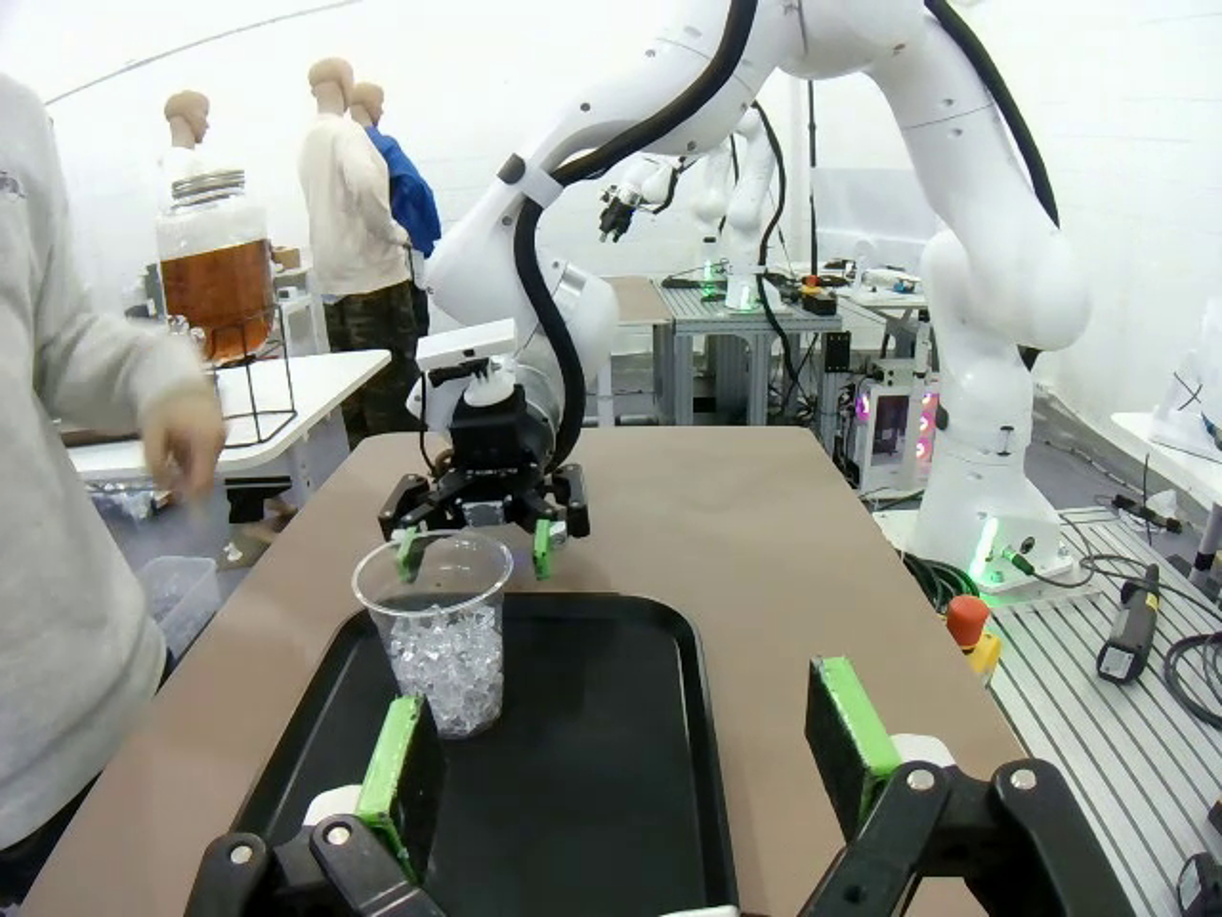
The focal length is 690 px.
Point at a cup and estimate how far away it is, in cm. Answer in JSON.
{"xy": [461, 648], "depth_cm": 36.9}
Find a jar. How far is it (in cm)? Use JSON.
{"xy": [214, 249], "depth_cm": 74.1}
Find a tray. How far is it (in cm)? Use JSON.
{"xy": [583, 807], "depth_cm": 35.0}
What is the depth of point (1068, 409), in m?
2.714
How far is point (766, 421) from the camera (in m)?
2.342
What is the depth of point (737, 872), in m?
0.306
